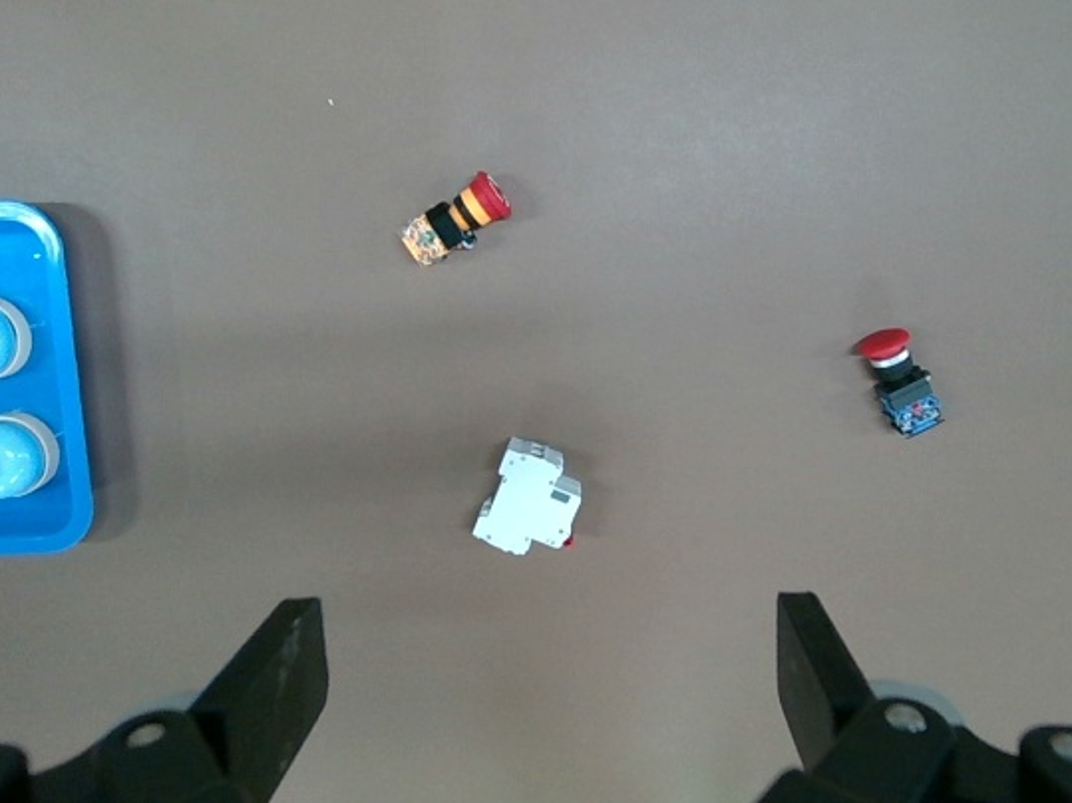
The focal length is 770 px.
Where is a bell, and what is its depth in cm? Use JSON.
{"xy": [2, 458], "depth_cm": 55.5}
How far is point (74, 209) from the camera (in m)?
0.57
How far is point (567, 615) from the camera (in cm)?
62.7
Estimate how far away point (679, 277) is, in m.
0.59
